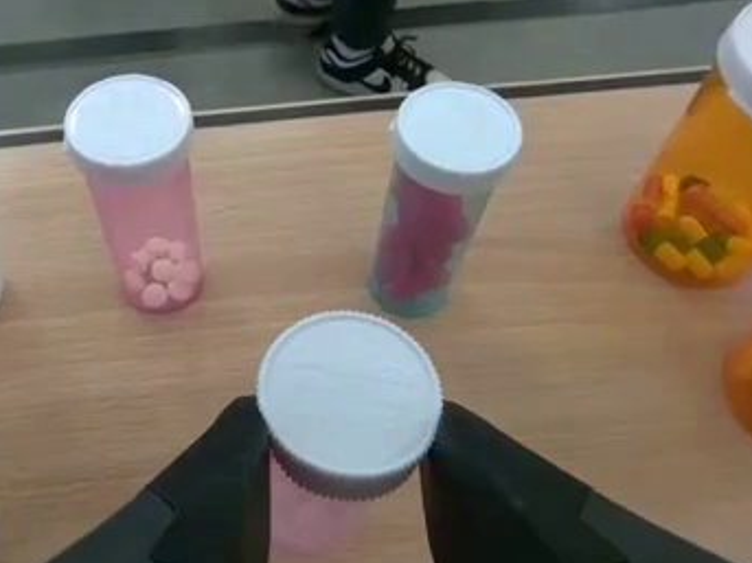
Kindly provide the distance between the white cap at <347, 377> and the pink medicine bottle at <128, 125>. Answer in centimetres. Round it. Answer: Approx. 8 centimetres
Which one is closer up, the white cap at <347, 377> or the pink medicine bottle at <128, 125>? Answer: The white cap
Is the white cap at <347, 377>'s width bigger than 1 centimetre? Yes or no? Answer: Yes
